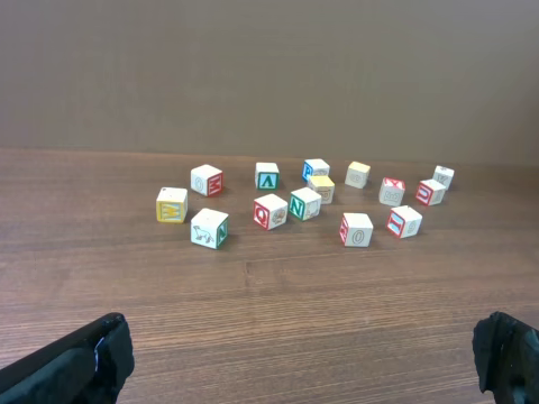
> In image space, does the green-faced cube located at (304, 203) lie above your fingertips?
yes
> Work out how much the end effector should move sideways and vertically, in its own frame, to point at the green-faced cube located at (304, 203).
left 6 millimetres, down 130 millimetres
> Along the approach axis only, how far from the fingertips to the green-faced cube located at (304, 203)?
339 millimetres
